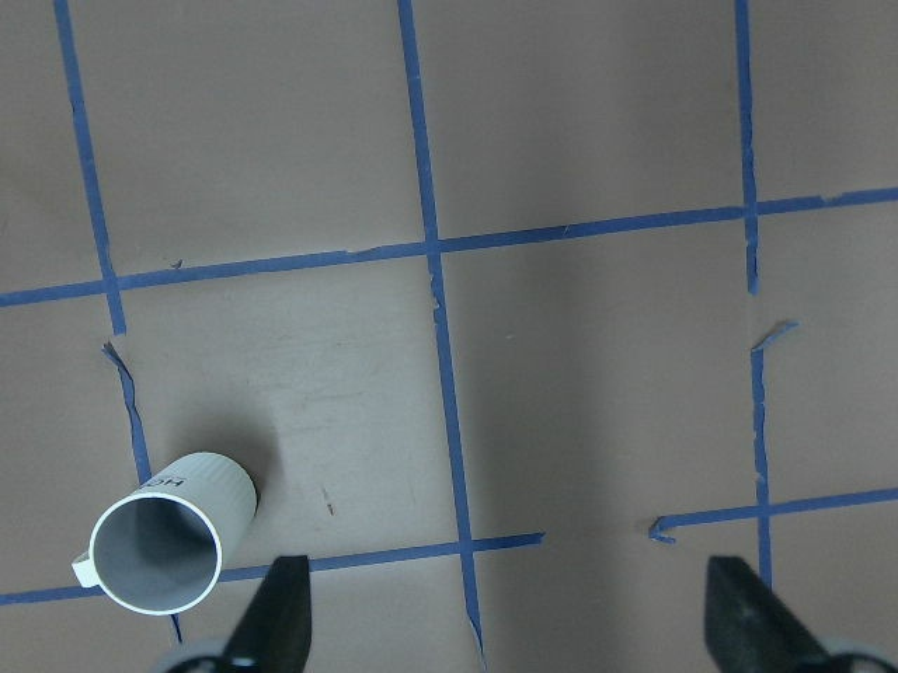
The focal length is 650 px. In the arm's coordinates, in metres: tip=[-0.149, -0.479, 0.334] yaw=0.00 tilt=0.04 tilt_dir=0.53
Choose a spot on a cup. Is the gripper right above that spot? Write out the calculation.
Cup: pixel (208, 508)
Where the gripper would land: (456, 374)
Gap right in the image ≈ -0.162 m
Gap up in the image ≈ -0.070 m
Image right, in the arm's axes = (cos(yaw), sin(yaw)) = (cos(0.00), sin(0.00)) = (1.000, 0.000)
Image up, in the arm's axes = (-sin(yaw), cos(yaw)) = (0.000, 1.000)
Move = gap right × image right + gap up × image up = -0.162 × (1.000, 0.000) + (-0.070) × (0.000, 1.000) = (-0.162, -0.070) m
Goal = tip + move = (-0.149, -0.479) + (-0.162, -0.070) = (-0.311, -0.549) m
Distance to move = √((-0.162)² + (-0.070)²) = 0.176 m
Lined up (within 0.02 m)? 0.176 ≥ 0.02, so no
